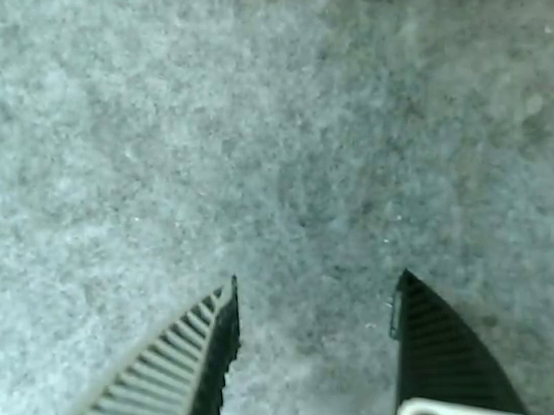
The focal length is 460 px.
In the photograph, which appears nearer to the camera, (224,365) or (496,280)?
(224,365)

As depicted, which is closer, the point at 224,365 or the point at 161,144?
the point at 224,365

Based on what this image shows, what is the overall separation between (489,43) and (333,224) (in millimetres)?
64

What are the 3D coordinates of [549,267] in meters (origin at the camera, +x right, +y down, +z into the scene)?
(0.077, 0.017, 0.130)

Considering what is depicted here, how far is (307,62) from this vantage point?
126 millimetres

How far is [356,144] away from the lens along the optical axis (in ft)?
0.42

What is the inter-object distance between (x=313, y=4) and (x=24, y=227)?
0.335 ft

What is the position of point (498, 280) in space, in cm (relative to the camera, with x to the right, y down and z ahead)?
(6.3, 2.1, 13.1)

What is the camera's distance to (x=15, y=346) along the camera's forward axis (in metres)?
0.14

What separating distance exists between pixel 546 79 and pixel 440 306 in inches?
2.70

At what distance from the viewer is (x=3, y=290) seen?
13.7 cm

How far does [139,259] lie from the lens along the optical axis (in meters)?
0.13

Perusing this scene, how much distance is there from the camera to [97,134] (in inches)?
5.15

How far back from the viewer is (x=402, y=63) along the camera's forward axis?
125 mm

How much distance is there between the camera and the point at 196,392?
86 mm

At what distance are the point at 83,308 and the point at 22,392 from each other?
33mm

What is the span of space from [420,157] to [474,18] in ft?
0.13

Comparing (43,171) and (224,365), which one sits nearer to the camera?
(224,365)

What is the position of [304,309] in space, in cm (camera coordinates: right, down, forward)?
(0.8, 3.0, 13.4)

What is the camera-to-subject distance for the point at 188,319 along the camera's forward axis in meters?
0.11

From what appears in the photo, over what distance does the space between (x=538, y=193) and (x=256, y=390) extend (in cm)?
9.8
